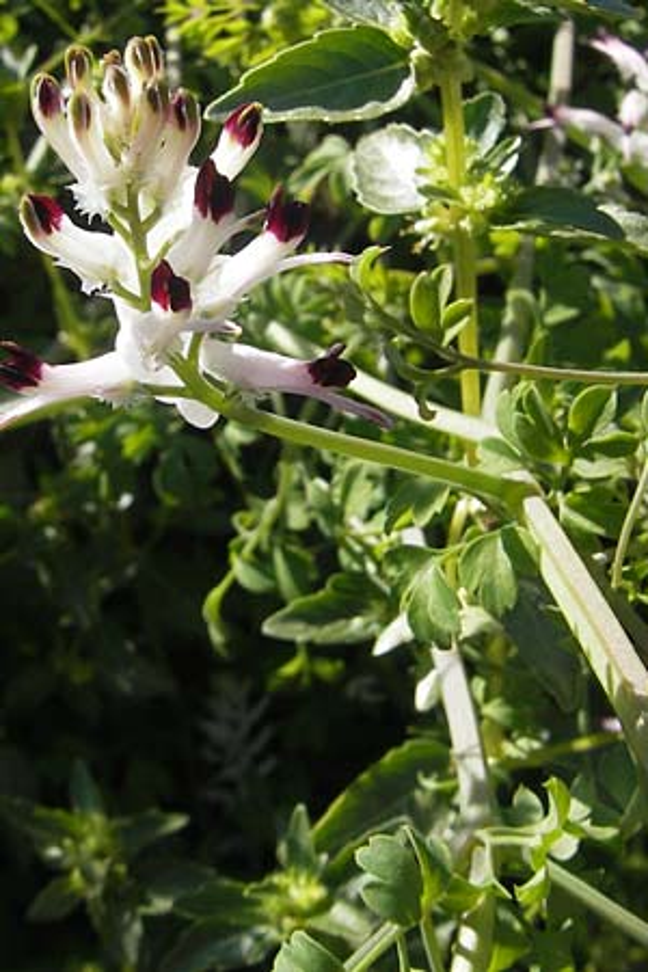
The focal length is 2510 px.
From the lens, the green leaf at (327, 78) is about 20.7 cm away.
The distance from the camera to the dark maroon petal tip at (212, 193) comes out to 17.1 cm.
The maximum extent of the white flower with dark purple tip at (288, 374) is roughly 1.4 cm.
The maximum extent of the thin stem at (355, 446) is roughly 2.7 cm.
